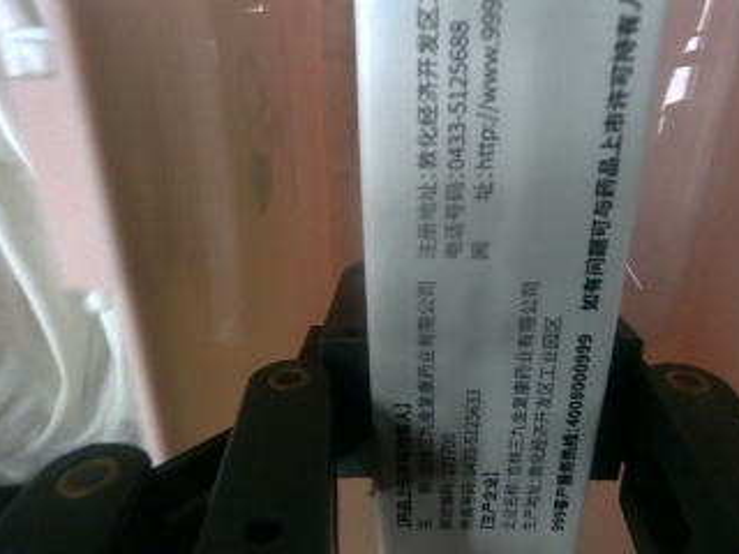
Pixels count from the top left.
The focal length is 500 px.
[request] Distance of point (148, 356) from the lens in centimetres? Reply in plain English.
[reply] The depth at point (148, 356) is 9.3 cm.
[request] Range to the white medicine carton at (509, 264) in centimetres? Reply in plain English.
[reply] From where the picture was taken, the white medicine carton at (509, 264) is about 6.4 cm away.
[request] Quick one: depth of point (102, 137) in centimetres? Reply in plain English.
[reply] Point (102, 137) lies at roughly 7.9 cm from the camera.
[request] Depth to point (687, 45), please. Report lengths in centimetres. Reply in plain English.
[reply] Point (687, 45) sits 16.2 cm from the camera.
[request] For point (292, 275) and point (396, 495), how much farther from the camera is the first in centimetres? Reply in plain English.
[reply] Relative to the camera, point (292, 275) is deeper than point (396, 495) by 8.2 cm.
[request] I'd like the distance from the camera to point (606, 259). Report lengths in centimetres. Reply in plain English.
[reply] The depth of point (606, 259) is 6.2 cm.
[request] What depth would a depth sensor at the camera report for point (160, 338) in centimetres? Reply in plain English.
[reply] The estimated depth of point (160, 338) from the camera is 9.6 cm.
